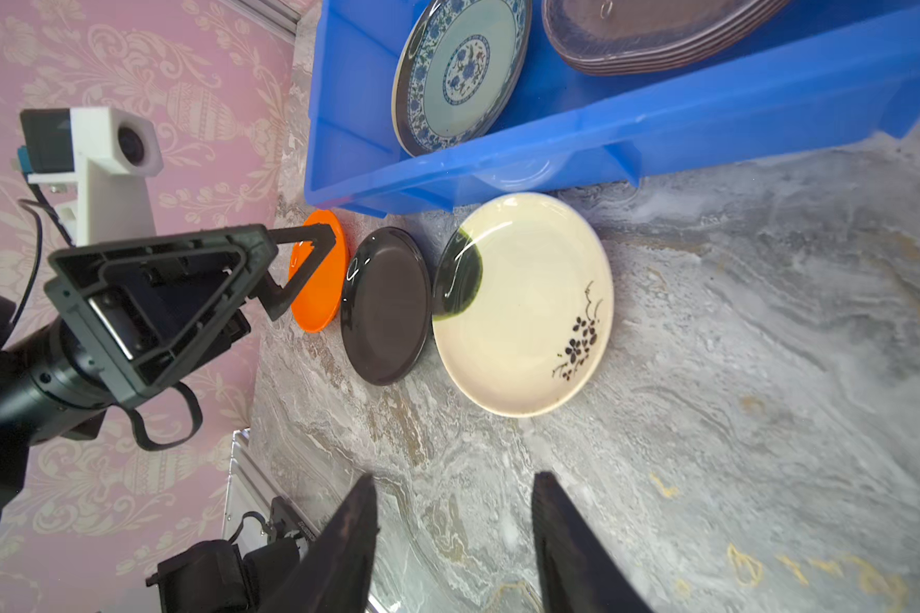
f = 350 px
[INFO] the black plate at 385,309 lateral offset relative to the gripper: 6.9 cm left
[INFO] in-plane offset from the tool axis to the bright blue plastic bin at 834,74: 10.8 cm right, 9.5 cm up
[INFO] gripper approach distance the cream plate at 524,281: 18.0 cm
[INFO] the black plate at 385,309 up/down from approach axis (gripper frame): 8.9 cm down
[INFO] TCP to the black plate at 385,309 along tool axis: 25.7 cm
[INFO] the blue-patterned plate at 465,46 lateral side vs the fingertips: right
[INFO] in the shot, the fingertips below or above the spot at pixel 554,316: below
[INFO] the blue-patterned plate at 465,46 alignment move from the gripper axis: 1.1 cm right, 13.1 cm up
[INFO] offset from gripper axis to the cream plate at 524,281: 5.5 cm right, 2.3 cm down
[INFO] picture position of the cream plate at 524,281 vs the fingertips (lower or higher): higher
